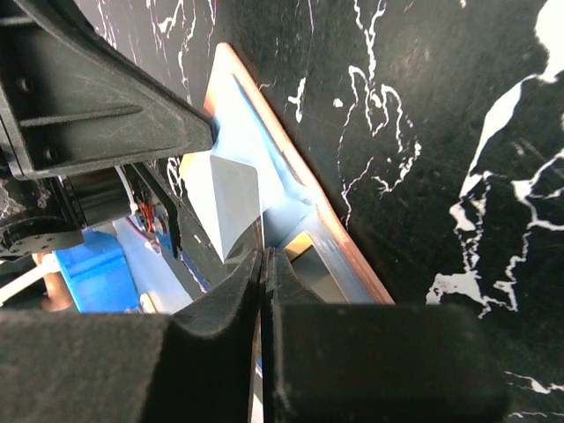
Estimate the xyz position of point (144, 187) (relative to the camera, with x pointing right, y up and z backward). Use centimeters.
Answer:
(-13.6, 2.7, -34.2)

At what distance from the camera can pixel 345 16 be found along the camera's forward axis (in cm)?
9.8

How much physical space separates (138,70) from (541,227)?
0.167 meters

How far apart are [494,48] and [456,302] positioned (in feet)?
0.222

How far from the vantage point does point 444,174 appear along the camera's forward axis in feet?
0.298

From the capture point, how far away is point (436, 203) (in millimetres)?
96

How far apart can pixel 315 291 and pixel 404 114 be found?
88 mm

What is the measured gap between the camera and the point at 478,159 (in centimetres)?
8.2

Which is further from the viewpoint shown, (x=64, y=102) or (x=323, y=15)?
(x=64, y=102)

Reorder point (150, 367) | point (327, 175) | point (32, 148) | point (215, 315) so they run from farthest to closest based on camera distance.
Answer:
1. point (32, 148)
2. point (327, 175)
3. point (215, 315)
4. point (150, 367)

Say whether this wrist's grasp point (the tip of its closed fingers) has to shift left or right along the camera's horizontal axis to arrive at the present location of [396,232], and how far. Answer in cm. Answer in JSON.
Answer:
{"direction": "right", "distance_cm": 4.4}

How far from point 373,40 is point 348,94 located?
1.7 centimetres

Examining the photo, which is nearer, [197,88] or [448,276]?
[448,276]

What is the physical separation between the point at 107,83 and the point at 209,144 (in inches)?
2.01

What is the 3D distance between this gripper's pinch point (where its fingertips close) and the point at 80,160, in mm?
97

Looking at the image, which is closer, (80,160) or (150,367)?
(150,367)

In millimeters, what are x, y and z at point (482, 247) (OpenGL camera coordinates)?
(52, -8, -89)

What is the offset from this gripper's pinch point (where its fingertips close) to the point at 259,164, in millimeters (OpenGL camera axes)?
(-2, 39, -2)

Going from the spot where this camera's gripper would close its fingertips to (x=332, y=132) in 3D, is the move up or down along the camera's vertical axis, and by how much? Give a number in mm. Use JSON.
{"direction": "up", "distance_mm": 45}

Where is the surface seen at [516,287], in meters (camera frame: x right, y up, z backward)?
(0.058, -0.018, -0.085)

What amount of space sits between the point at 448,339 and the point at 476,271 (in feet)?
0.233

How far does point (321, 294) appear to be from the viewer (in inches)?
5.97

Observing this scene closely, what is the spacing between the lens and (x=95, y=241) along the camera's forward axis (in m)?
0.703

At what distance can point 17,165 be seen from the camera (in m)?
0.148

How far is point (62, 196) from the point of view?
319mm

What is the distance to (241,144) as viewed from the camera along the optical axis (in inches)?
6.14

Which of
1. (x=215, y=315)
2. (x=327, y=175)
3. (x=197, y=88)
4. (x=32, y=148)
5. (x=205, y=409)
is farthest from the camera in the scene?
(x=197, y=88)
